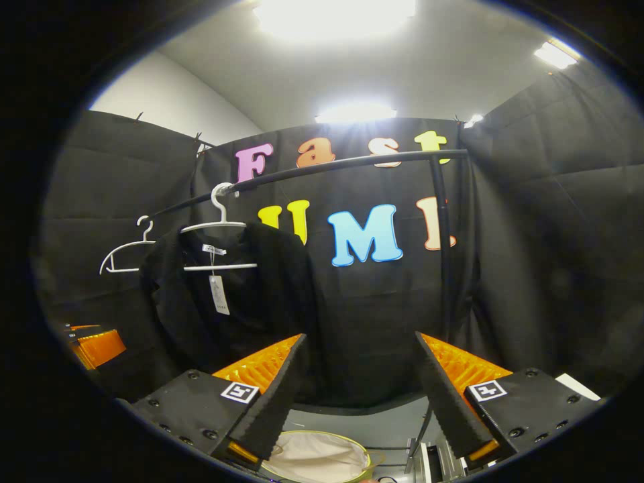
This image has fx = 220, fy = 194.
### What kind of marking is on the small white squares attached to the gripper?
Black-and-white square tag patterns

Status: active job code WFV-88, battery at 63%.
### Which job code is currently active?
The active job code is WFV-88.

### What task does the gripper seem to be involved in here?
Handling clothes on a rack

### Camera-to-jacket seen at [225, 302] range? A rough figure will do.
About 15 inches.

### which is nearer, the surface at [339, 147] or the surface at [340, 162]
The surface at [340, 162].

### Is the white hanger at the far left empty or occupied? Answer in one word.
Empty

